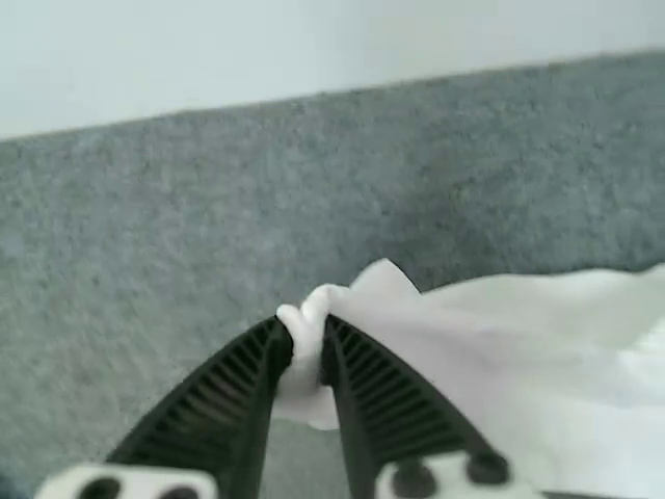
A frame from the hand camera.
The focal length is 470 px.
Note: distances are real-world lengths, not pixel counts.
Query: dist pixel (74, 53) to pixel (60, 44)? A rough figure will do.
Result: 1 cm
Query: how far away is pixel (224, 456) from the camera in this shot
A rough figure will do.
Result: 8 cm
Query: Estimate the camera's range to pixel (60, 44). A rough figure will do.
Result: 29 cm
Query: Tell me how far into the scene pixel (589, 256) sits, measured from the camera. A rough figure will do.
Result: 30 cm
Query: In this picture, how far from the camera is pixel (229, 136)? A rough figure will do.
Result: 34 cm
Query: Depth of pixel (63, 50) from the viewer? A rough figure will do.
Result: 29 cm
